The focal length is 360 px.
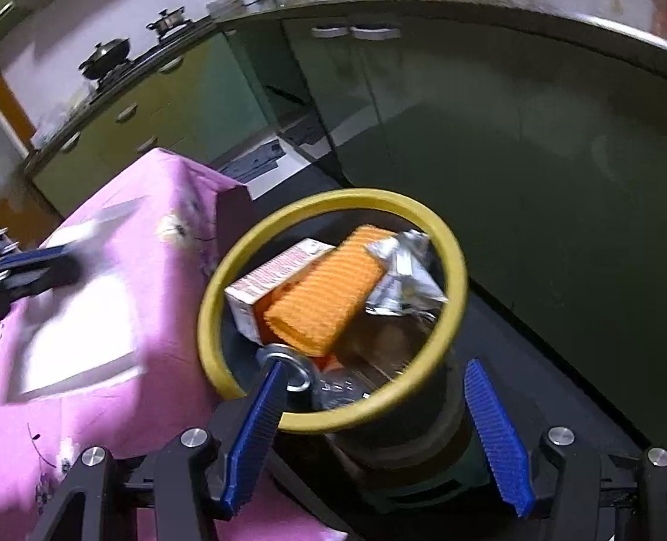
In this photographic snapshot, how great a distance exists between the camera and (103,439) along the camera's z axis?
21.5 centimetres

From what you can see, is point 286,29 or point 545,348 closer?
point 545,348

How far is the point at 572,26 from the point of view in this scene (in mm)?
241

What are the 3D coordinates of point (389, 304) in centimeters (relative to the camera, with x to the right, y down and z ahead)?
(4.1, 2.5, 26.1)

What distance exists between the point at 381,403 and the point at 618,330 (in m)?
0.495

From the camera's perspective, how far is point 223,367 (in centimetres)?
28.2

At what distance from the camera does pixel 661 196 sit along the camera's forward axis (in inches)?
10.49

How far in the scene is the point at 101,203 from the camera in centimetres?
45.2

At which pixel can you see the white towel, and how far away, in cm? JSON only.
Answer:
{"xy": [81, 337], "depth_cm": 30.2}

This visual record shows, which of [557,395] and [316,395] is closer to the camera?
[316,395]

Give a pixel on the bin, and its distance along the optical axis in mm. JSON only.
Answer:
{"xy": [316, 421], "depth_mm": 223}

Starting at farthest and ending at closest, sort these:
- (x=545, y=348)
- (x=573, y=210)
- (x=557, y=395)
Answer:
(x=545, y=348), (x=557, y=395), (x=573, y=210)

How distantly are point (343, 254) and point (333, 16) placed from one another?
0.605 m

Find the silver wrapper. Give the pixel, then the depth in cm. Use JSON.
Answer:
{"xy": [404, 272], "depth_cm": 25.6}

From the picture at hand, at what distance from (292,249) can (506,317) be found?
0.731 m

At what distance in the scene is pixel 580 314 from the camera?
53.8 centimetres

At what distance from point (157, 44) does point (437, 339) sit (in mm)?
2254

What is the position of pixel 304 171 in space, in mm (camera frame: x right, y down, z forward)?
(-138, -457, 1638)

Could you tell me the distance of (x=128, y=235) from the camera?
37.7 centimetres

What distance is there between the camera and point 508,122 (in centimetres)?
43.8
